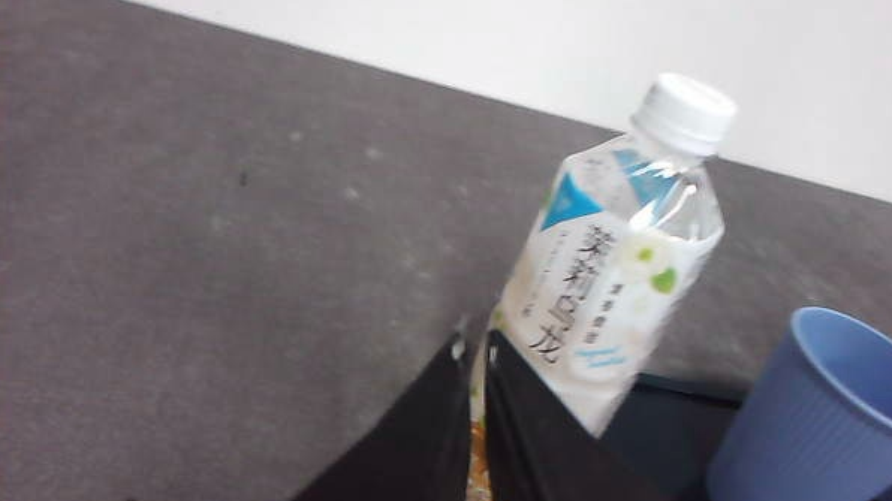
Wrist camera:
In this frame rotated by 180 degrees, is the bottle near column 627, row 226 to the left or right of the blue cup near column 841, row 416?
Right
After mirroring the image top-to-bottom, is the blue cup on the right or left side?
Right
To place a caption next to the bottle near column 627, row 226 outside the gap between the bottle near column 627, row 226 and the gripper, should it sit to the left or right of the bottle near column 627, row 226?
Right
